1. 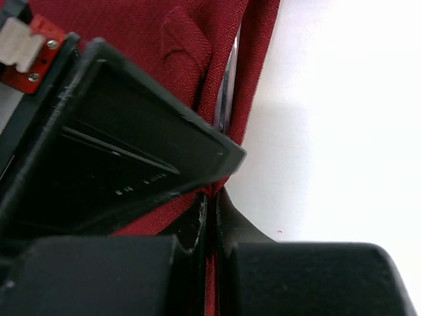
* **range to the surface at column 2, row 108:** 64 millimetres
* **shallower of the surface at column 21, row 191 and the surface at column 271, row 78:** The surface at column 21, row 191
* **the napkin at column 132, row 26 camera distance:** 147 millimetres
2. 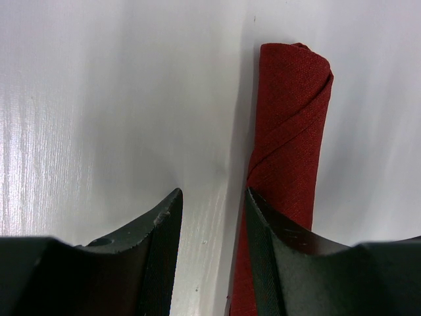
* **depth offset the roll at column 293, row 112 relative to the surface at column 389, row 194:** -118 millimetres
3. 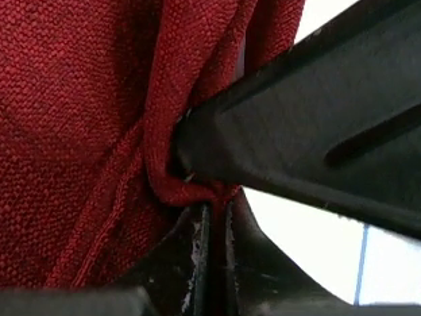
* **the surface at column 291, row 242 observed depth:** 238 millimetres
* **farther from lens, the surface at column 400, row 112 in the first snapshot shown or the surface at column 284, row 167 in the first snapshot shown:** The surface at column 284, row 167 in the first snapshot shown
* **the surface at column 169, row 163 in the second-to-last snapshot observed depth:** 144 millimetres
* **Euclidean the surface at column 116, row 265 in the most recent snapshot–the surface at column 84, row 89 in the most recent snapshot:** 41 millimetres
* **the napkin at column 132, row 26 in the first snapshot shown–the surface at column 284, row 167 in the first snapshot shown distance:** 118 millimetres
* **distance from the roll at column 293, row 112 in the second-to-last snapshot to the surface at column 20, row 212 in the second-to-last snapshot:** 142 millimetres
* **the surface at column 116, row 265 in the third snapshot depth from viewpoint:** 121 millimetres
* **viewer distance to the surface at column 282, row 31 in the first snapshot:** 126 millimetres
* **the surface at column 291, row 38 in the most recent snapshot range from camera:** 131 millimetres
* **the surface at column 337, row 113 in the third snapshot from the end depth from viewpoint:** 123 millimetres
